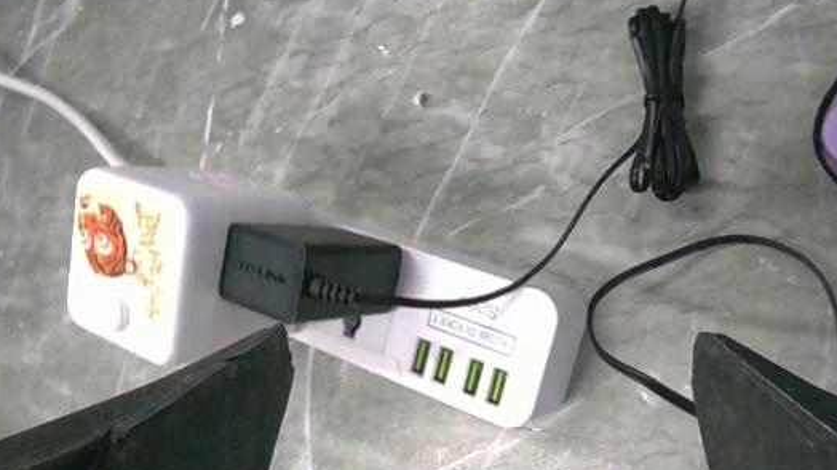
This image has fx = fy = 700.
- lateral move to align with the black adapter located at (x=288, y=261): left: 64 millimeters
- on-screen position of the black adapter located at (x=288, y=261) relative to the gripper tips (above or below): above
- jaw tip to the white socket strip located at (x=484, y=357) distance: 88 millimeters
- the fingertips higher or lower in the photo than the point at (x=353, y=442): higher
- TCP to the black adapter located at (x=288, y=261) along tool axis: 51 millimeters
